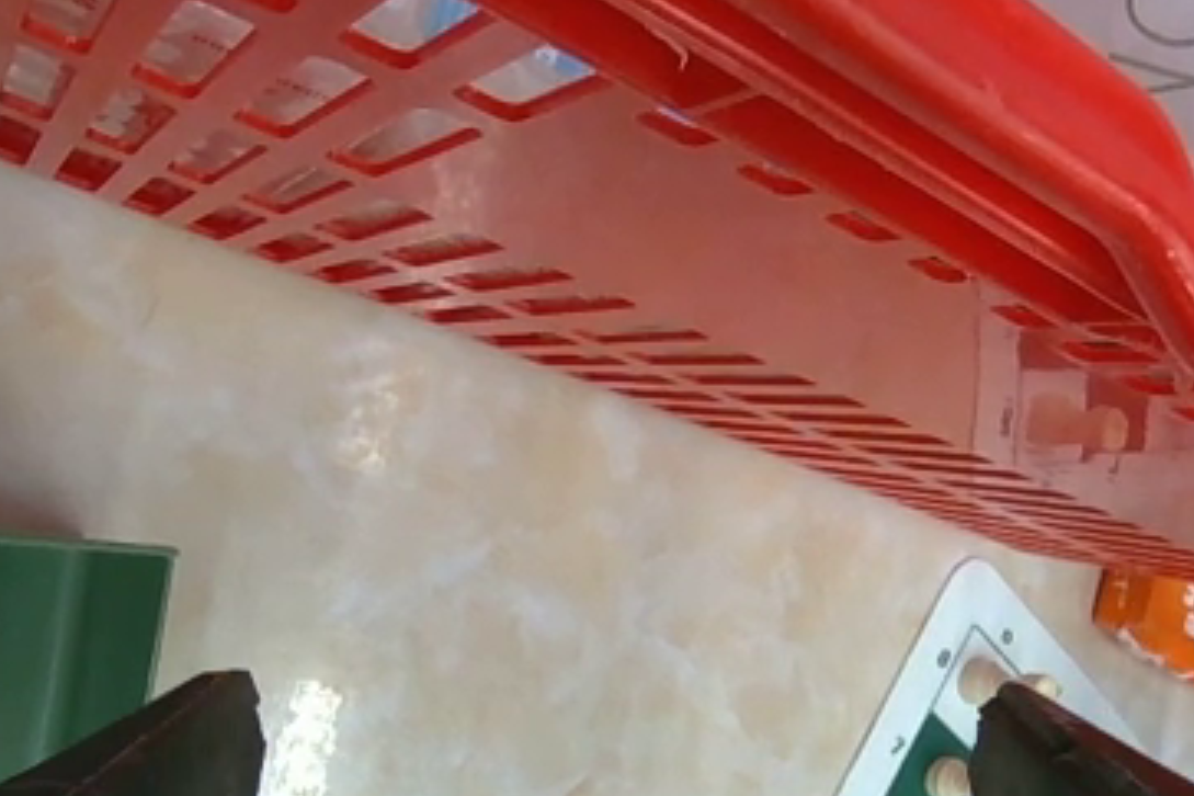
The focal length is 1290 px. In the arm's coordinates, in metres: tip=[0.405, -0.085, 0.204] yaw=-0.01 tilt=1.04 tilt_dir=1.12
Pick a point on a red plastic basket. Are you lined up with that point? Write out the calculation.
Red plastic basket: pixel (708, 195)
Spot straight below the gripper: (150, 647)
Offset right in the picture ≈ 0.019 m
Offset up in the picture ≈ 0.065 m
Picture right, in the arm's axes = (cos(yaw), sin(yaw)) = (cos(-0.01), sin(-0.01)) = (1.000, -0.010)
Picture up, in the arm's axes = (-sin(yaw), cos(yaw)) = (0.010, 1.000)
Move = offset right * picture right + offset up * picture up = 0.019 * (1.000, -0.010) + 0.065 * (0.010, 1.000) = (0.020, 0.065) m
Goal = tip + move = (0.405, -0.085) + (0.020, 0.065) = (0.425, -0.020) m
Distance to move = sqrt(0.020^2 + 0.065^2) = 0.068 m
Lined up (within 0.02 m)? 0.068 >= 0.02, so no
